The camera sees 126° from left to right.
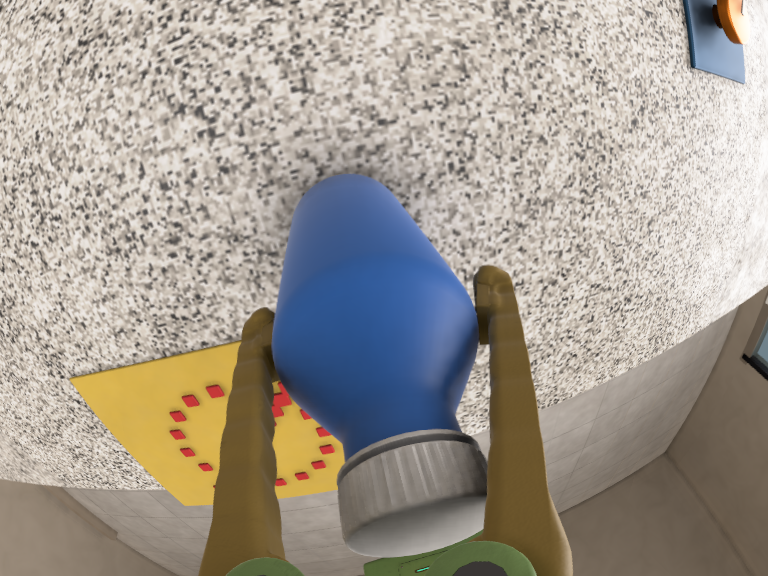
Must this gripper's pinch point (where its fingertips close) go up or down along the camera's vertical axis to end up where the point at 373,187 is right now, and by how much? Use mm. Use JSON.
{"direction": "up", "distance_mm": 72}

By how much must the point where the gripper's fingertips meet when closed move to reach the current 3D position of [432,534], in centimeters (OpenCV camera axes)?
(1.6, 5.3, -9.9)

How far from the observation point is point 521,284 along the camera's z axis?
1.060 ft

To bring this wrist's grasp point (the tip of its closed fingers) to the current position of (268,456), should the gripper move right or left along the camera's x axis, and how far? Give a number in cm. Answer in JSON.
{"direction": "left", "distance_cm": 2.8}

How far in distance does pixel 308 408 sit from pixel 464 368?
55mm

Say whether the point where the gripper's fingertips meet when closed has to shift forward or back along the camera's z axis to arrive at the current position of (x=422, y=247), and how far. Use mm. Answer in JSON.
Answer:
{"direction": "back", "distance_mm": 40}

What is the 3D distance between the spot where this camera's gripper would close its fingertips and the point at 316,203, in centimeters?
6.9

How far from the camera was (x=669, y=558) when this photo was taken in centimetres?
215.3

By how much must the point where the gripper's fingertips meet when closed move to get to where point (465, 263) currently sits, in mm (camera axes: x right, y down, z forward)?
(75, -32, 127)

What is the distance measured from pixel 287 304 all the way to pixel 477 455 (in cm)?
7.8

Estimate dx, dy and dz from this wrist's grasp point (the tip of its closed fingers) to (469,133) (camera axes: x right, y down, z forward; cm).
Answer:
(7.0, -13.0, 7.4)

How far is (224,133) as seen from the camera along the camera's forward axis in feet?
0.71

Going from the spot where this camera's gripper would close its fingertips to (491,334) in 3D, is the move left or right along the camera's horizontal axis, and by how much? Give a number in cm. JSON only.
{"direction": "right", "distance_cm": 4.0}

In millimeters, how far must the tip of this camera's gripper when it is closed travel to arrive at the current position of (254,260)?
139

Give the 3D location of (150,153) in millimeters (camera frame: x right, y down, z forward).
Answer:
(-175, -101, 208)

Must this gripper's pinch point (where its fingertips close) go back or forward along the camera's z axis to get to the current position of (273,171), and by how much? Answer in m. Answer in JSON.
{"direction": "forward", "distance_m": 0.063}

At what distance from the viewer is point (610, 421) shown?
7.650ft

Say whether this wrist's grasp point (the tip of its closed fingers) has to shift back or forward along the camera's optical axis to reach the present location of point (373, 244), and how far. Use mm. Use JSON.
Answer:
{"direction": "back", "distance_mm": 50}

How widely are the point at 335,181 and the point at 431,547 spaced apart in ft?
0.67

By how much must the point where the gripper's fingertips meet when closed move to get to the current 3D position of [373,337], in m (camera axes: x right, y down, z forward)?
(0.001, 0.004, -0.072)
